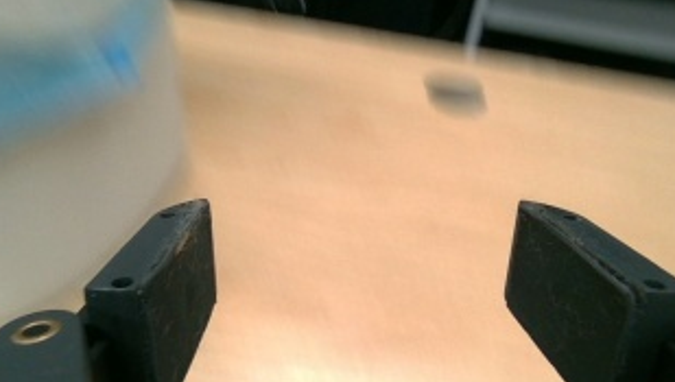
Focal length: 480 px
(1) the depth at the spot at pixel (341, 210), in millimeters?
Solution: 271 mm.
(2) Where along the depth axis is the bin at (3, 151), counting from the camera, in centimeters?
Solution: 16.2 cm.
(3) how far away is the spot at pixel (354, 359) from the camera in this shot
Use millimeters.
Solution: 197 mm.
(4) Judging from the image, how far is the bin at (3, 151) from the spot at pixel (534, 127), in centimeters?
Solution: 32.8 cm.
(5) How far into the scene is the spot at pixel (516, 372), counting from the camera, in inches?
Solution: 7.8 in.
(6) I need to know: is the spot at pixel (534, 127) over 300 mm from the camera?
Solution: Yes.
